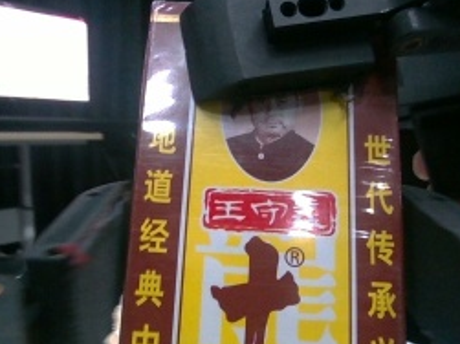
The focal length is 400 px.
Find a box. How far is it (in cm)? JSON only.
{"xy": [262, 308], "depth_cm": 7.3}
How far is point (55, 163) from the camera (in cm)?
226.0
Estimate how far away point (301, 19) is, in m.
0.077
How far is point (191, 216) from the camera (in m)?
0.077
